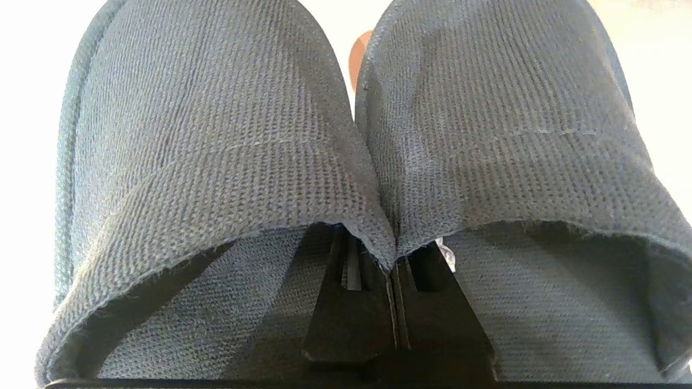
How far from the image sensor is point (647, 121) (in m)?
0.39

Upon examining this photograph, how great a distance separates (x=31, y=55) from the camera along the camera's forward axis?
1.378 feet

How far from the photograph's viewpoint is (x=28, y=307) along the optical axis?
0.49 m
